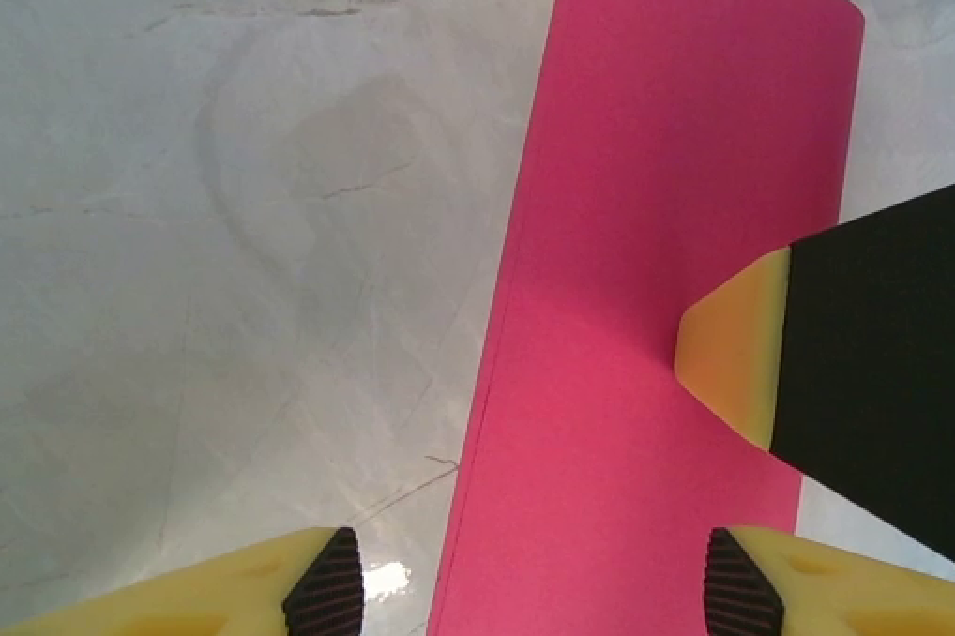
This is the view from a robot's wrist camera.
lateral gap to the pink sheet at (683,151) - 4 centimetres to the right
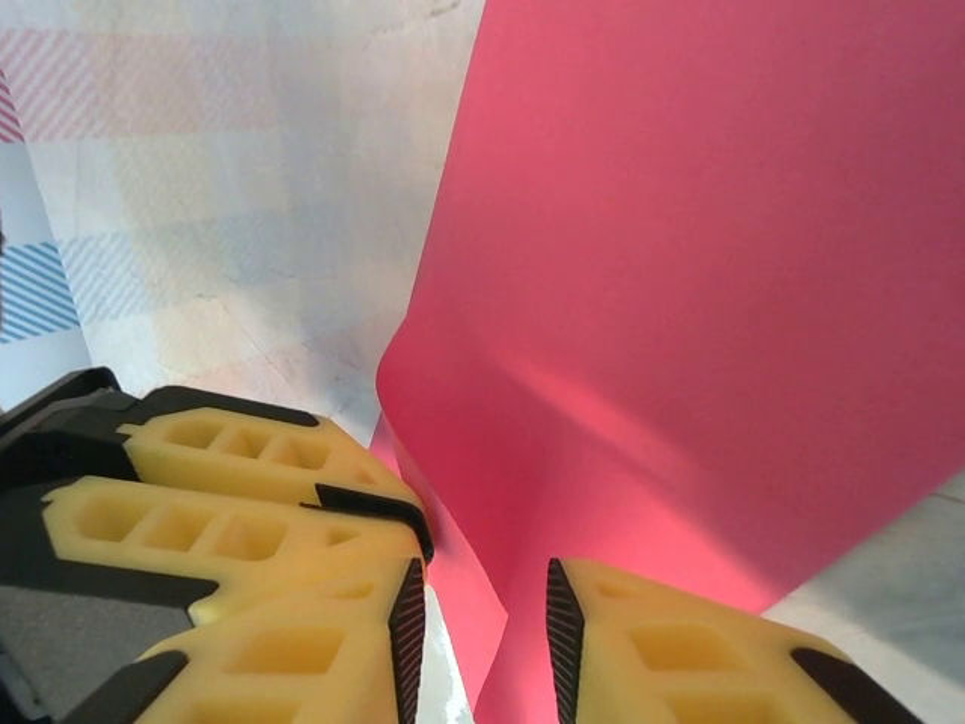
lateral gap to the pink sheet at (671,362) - 3 centimetres to the right
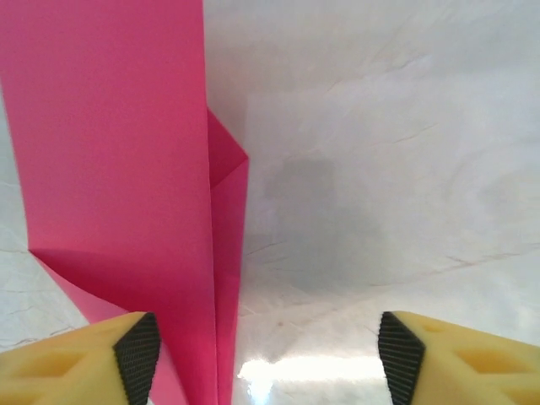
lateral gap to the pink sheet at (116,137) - 6 centimetres to the left
